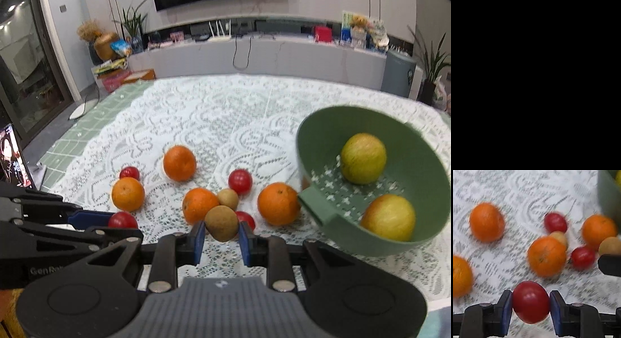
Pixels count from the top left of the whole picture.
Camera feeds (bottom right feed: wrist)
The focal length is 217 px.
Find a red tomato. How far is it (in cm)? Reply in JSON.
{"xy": [531, 306], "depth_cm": 13.9}
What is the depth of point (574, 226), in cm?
30.8
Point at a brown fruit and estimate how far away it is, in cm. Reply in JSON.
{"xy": [612, 247], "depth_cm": 18.7}
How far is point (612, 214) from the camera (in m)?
0.278
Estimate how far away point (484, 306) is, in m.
0.109
